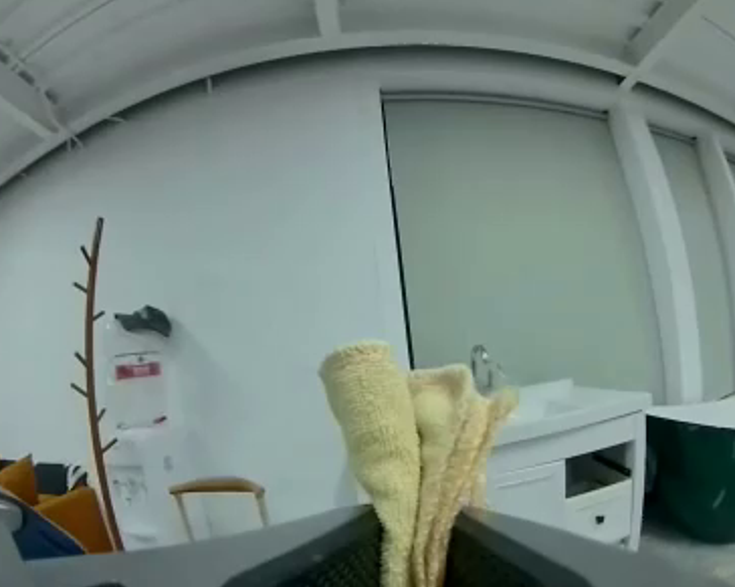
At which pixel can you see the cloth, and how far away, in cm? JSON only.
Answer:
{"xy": [410, 471], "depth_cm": 8.2}

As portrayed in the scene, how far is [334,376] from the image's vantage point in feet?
0.336

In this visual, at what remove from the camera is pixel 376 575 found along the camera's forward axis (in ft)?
0.232

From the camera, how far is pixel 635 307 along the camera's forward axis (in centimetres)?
141.8

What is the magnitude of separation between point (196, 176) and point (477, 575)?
74.97 inches

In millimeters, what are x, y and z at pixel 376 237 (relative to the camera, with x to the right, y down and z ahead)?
(39, -261, 1426)

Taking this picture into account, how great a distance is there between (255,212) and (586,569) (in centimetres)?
162.9

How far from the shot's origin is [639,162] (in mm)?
1513

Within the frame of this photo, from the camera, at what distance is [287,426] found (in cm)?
125.0

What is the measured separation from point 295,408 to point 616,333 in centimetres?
177.1

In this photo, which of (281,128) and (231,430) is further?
(281,128)

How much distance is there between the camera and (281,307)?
54.12 inches

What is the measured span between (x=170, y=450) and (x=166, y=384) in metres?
0.303

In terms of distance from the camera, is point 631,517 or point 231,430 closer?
point 631,517

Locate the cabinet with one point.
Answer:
(574, 462)

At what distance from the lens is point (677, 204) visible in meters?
1.575

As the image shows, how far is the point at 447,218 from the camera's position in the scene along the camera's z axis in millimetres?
1563

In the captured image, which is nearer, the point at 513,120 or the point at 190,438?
the point at 190,438

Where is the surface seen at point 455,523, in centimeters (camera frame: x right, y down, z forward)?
(2.5, 6.9, 7.3)
